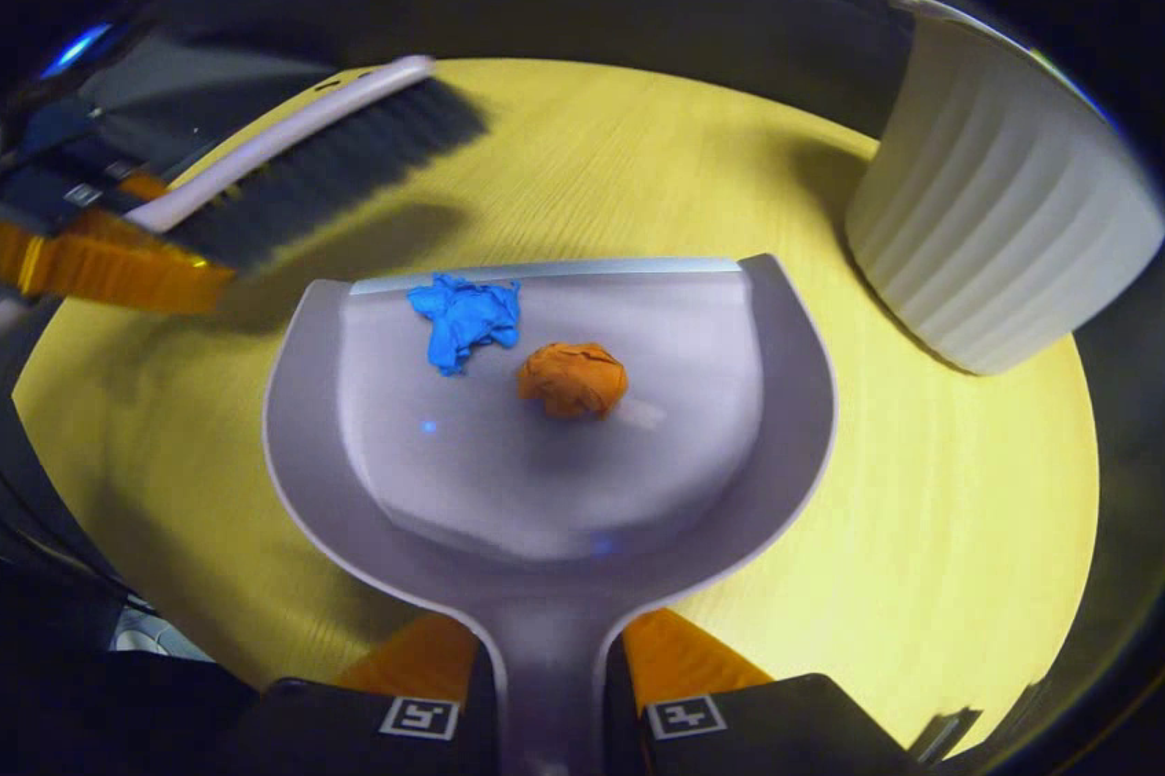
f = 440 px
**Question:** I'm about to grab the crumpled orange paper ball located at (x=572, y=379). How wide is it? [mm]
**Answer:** The crumpled orange paper ball located at (x=572, y=379) is approximately 38 mm in width.

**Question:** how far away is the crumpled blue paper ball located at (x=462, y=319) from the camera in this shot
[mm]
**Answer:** The distance between the lens and the crumpled blue paper ball located at (x=462, y=319) is 164 mm.

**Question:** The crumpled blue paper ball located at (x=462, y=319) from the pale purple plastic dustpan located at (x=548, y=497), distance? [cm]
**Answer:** In the real scene, the crumpled blue paper ball located at (x=462, y=319) and the pale purple plastic dustpan located at (x=548, y=497) are separated by 8.1 cm, point to point.

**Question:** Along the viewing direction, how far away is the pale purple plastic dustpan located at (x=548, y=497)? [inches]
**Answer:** The camera is separated from the pale purple plastic dustpan located at (x=548, y=497) by 5.7 in.

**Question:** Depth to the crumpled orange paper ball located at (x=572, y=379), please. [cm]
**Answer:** Seen from the camera, the crumpled orange paper ball located at (x=572, y=379) lies at a depth of 14.8 cm.

